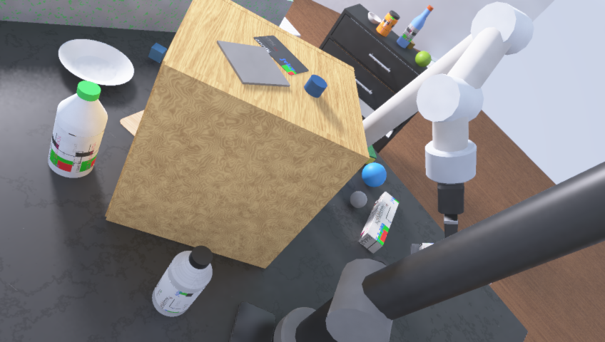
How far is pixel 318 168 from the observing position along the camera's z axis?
576 mm

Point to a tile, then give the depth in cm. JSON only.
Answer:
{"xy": [252, 64], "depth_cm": 55.5}

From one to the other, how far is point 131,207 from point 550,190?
573mm

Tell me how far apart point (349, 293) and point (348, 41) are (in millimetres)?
1741

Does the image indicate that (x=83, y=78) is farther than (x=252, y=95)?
Yes

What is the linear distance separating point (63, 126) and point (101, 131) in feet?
0.174

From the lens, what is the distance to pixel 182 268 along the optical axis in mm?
553

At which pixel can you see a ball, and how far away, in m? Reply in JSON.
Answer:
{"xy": [358, 199], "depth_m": 0.997}

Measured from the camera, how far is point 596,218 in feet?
1.231

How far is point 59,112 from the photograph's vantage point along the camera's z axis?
0.597m

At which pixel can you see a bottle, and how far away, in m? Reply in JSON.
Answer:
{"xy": [183, 281], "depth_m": 0.552}

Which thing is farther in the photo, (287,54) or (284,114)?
(287,54)

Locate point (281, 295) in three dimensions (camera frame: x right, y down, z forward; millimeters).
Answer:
(-39, 230, 742)

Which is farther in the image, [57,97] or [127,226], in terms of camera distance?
[57,97]

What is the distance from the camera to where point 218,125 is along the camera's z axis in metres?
0.522

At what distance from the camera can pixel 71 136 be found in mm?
610

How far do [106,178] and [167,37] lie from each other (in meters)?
0.523

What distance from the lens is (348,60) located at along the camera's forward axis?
2115 millimetres

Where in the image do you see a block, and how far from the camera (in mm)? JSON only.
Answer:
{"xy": [158, 53], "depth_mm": 973}

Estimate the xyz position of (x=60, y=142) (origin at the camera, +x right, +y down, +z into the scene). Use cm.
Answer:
(-37.4, -4.4, 62.2)

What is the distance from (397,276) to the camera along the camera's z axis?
517mm
